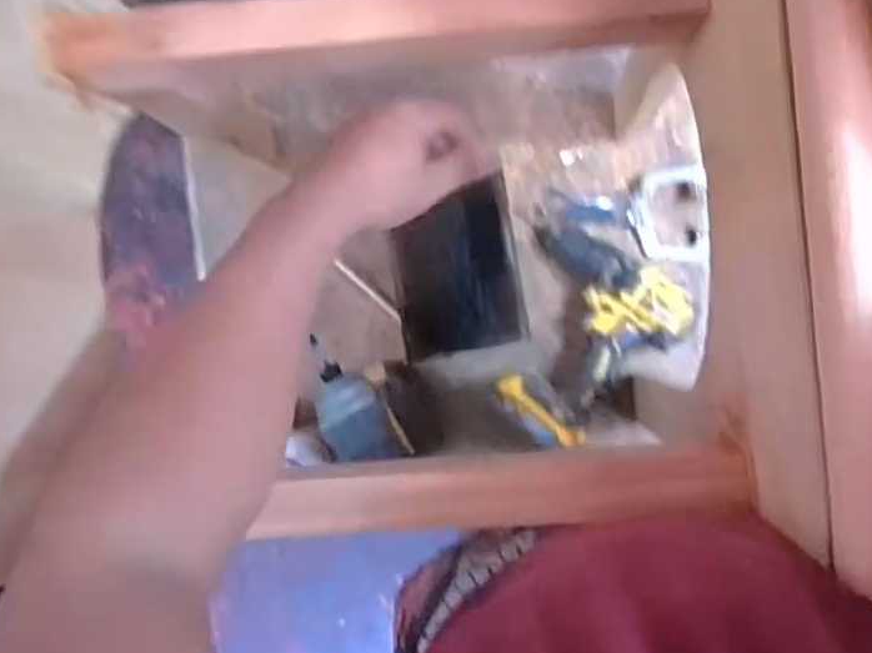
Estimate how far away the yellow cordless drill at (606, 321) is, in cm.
82.7
